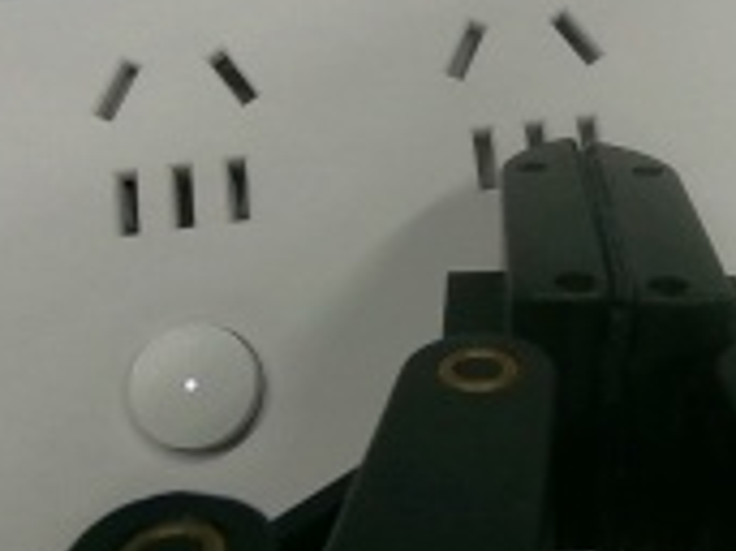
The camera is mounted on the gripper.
Question: how far away is the spot at column 208, row 79 from the spot at column 312, row 234
[mm] Number only.
Answer: 23

Question: Range to the spot at column 312, row 234 in mm? Number only.
Answer: 111

Question: How far would I have to move to get from the spot at column 131, row 260 to the spot at column 604, row 307 in a straight line in mm? Number only.
Answer: 59

Question: Given the spot at column 488, row 462 and the spot at column 208, row 79, return the one closer to the camera.
Answer: spot at column 488, row 462

Question: closest to cam between the spot at column 131, row 260 and the spot at column 604, row 307?
Answer: spot at column 604, row 307

